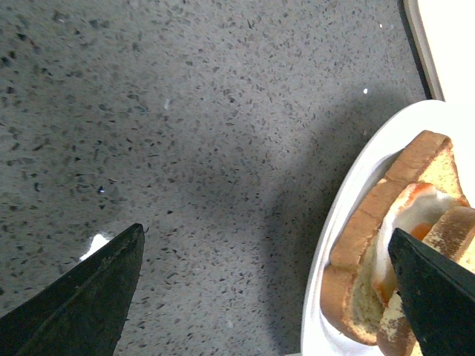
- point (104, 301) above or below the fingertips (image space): below
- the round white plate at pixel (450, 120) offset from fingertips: right: 137 mm; up: 3 mm; forward: 117 mm
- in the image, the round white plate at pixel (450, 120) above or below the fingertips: above
